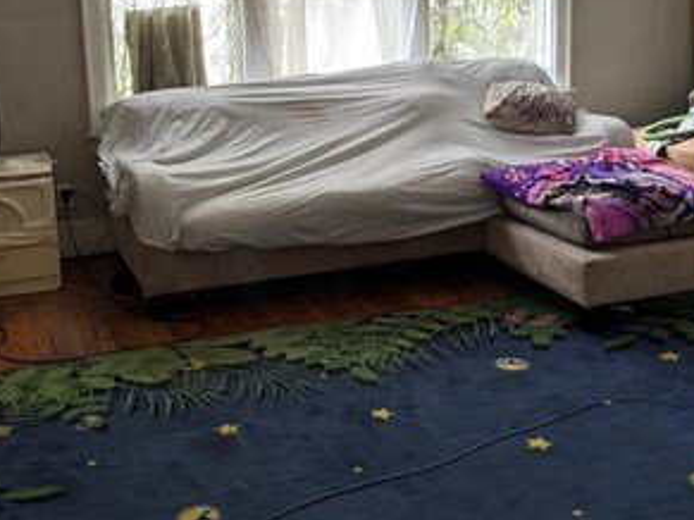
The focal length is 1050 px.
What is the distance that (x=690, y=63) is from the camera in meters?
5.80

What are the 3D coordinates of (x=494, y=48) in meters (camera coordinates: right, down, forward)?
(0.75, -1.08, 5.39)

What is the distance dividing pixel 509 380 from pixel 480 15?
7.98 feet

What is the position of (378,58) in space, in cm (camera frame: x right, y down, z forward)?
(15, -99, 515)

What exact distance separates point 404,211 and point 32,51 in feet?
6.07

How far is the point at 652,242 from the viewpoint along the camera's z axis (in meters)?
3.87

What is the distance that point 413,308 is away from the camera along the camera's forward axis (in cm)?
412

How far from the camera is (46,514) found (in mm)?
2709

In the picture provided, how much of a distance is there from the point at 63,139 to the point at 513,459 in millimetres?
2691

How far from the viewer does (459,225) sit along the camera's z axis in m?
4.25

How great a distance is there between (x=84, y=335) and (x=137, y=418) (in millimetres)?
773

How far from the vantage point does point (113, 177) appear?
423 cm

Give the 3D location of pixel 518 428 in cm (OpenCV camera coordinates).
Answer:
(48, 47, 318)

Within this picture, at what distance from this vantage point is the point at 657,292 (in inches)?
153

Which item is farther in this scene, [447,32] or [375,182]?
[447,32]

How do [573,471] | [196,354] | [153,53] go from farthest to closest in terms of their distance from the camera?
[153,53] > [196,354] > [573,471]

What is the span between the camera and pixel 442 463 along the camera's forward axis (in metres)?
2.97

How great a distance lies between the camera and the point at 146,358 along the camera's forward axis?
3.66 metres

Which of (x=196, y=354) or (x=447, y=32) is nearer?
(x=196, y=354)

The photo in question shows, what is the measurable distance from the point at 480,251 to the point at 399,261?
462 millimetres

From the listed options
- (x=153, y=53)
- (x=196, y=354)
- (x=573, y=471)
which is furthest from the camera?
(x=153, y=53)

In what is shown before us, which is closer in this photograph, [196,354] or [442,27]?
[196,354]

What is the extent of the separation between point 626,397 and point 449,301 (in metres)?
0.96
